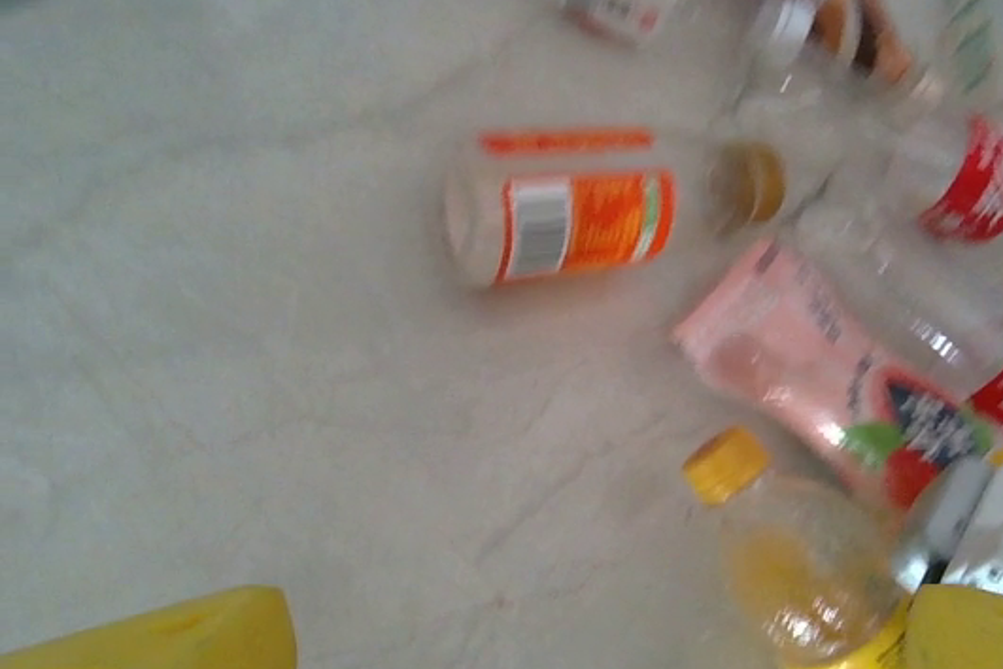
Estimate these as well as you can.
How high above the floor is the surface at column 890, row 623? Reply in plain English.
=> Its height is 2.5 inches.
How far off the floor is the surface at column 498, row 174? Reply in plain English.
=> It's 2.4 inches up.
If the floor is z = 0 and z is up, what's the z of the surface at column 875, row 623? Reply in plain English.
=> It's 2.5 inches up.
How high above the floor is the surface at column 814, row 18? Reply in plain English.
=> Its height is 1.3 inches.
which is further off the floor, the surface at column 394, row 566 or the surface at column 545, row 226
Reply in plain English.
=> It's the surface at column 545, row 226.
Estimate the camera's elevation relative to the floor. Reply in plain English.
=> The camera is at 11.5 inches.
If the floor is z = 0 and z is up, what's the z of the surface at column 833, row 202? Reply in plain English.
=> Its height is 0.9 inches.
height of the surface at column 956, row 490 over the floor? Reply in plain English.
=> Its height is 4.9 inches.
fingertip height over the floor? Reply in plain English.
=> I'd estimate 7.9 inches.
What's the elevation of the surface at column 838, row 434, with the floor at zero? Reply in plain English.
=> Its height is 1.8 inches.
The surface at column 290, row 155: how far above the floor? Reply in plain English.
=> It's 0.0 inches up.
